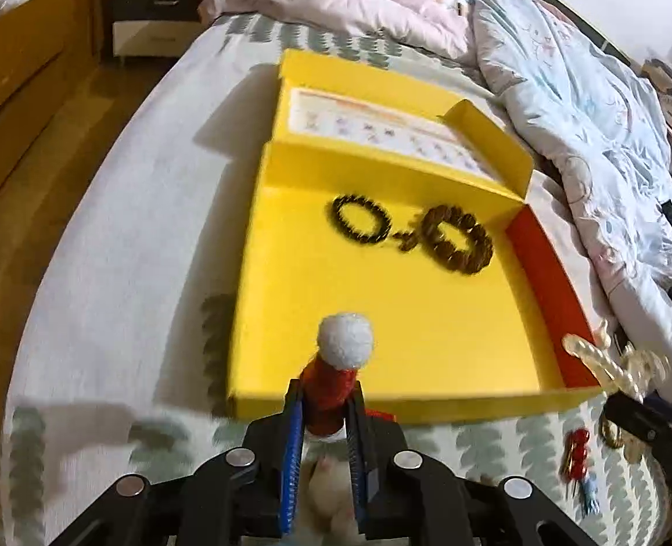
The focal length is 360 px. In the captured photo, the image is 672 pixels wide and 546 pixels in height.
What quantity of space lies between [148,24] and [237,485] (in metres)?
1.644

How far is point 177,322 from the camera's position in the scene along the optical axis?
25.6 centimetres

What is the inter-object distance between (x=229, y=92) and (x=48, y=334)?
402mm

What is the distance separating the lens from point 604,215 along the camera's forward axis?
49.5cm

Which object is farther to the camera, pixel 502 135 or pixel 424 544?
pixel 502 135

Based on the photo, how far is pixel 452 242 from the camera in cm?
36.5

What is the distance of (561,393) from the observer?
242mm

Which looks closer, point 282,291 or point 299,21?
point 282,291

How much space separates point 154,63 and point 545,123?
1558 mm

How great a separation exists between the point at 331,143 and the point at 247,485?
355 millimetres

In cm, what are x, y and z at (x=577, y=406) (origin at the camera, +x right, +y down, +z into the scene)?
(27.0, 14.1, 31.1)

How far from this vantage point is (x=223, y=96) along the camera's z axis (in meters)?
0.453

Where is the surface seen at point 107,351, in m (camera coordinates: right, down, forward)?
(-0.175, 0.057, 0.231)

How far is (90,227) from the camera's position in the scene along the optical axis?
29.5 centimetres

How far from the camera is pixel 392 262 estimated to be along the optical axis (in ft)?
1.159

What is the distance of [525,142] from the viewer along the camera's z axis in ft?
2.241

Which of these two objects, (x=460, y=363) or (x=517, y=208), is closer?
(x=460, y=363)

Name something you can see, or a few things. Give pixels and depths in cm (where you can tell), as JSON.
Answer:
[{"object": "bed", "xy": [115, 270], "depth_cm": 27.0}, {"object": "yellow box", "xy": [376, 323]}, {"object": "white pompom", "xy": [345, 341], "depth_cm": 8.5}]
